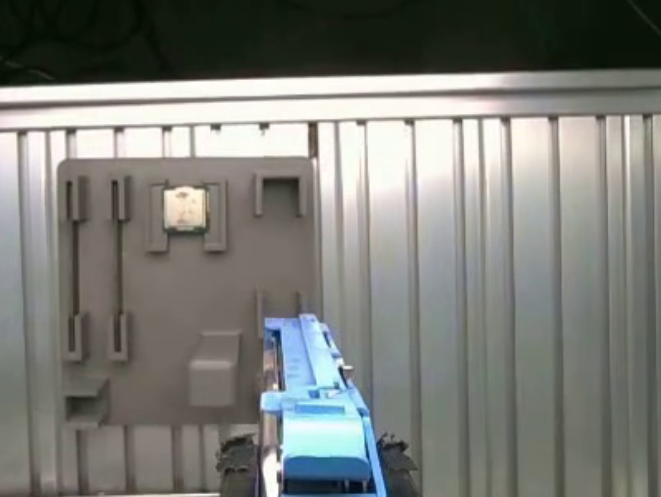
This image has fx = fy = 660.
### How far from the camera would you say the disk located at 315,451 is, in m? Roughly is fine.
Maybe 0.13 metres.

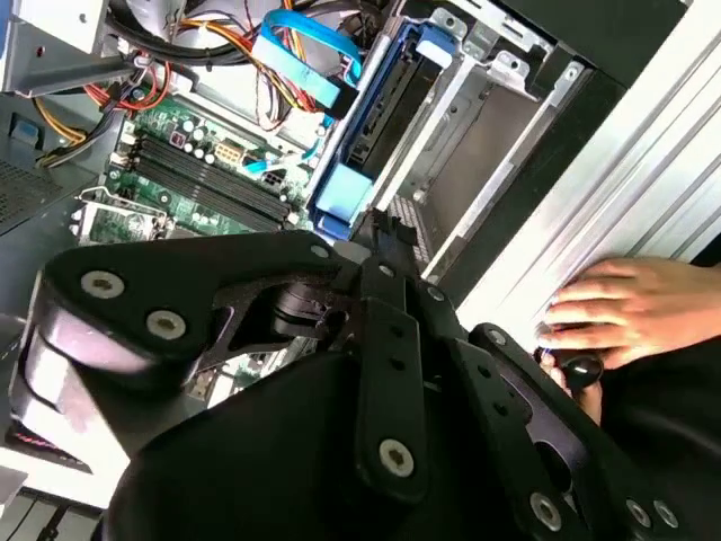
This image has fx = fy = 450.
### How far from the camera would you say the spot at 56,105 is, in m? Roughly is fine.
Maybe 0.35 metres.

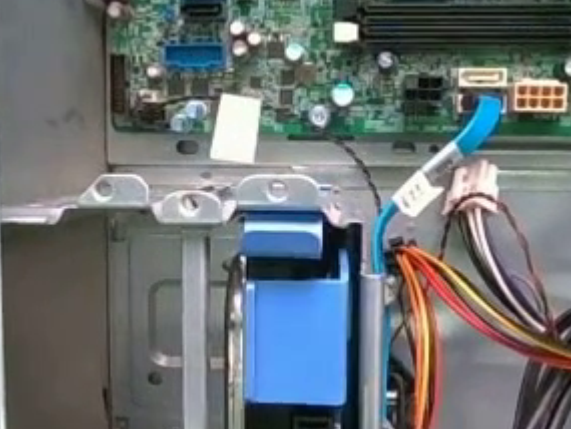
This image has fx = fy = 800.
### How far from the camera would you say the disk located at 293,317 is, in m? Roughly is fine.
Maybe 0.16 metres.

